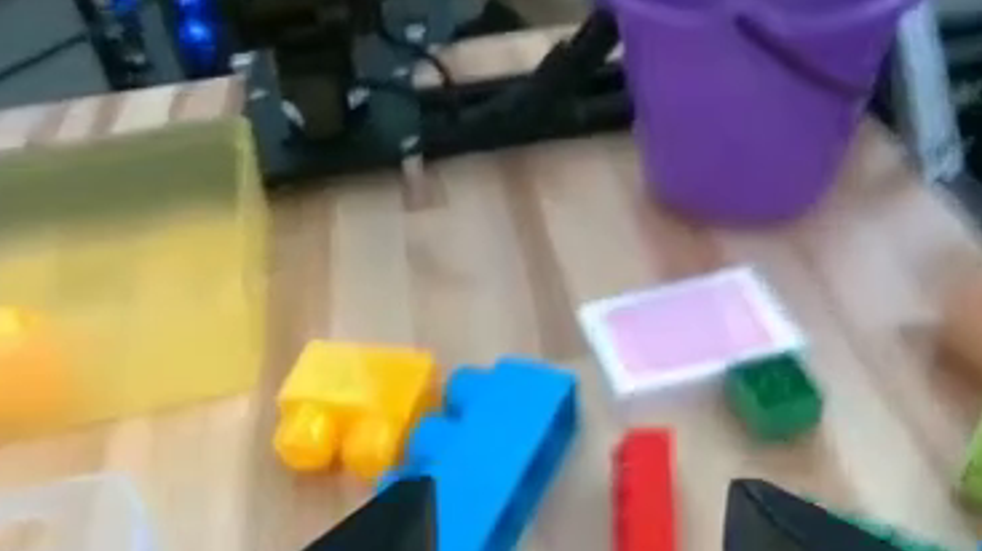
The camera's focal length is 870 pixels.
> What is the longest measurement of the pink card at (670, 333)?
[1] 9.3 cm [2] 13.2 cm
1
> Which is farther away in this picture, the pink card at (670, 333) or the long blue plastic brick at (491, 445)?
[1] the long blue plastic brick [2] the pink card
2
